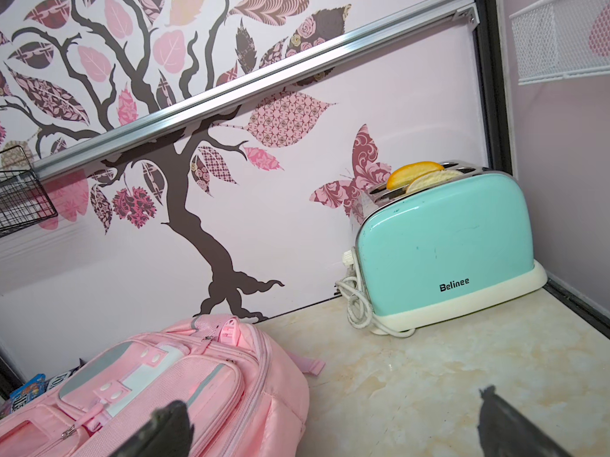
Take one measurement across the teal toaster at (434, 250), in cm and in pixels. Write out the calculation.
Real size: about 18.7 cm
Edge pixels: (418, 191), (453, 317)
Size in pixels = sqrt((453 - 418)^2 + (317 - 191)^2) = 131 px
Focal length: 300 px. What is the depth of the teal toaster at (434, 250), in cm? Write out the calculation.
Depth = focal length * real size / size in pixels = 300 * 18.7 / 131 = 42.8 cm
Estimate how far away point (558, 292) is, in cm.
48.5
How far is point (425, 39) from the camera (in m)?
0.52
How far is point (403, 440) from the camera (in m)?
0.33
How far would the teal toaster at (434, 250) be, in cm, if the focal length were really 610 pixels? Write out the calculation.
Depth = focal length * real size / size in pixels = 610 * 18.7 / 131 = 87.1 cm
